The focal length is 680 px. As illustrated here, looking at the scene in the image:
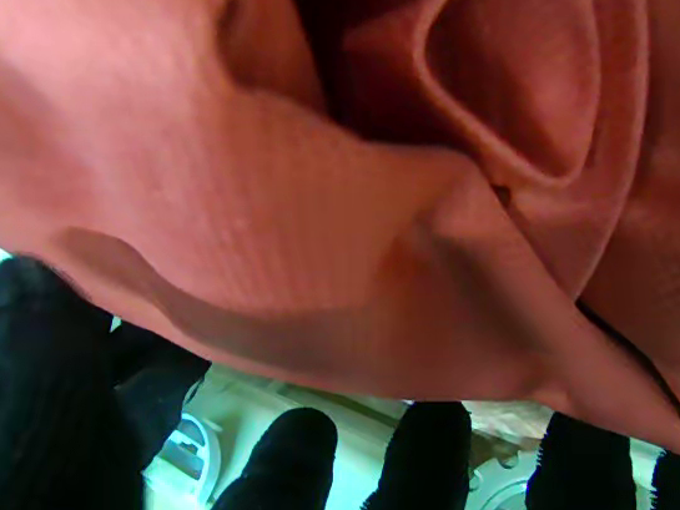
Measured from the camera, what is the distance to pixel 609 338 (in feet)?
0.301

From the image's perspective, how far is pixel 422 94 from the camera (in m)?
0.068

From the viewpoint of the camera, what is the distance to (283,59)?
0.062 meters

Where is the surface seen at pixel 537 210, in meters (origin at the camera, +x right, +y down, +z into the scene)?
(0.021, -0.005, 0.075)

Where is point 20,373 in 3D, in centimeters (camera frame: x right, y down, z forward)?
(-3.2, 1.2, 6.6)

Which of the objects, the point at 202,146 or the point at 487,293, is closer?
the point at 202,146

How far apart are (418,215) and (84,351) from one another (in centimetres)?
3.8

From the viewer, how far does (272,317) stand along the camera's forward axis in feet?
0.239

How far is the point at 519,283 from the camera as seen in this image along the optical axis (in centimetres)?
7.8

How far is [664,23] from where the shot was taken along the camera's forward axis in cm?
6.5

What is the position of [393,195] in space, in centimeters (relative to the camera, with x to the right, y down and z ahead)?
(0.5, -0.6, 6.8)

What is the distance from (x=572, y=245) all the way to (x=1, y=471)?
0.063 m

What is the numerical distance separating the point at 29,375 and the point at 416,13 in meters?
0.051

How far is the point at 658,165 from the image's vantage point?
2.93 inches

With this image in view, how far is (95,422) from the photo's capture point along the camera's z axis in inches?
2.60

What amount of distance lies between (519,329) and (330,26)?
0.043 meters

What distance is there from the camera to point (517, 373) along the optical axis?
0.091 m
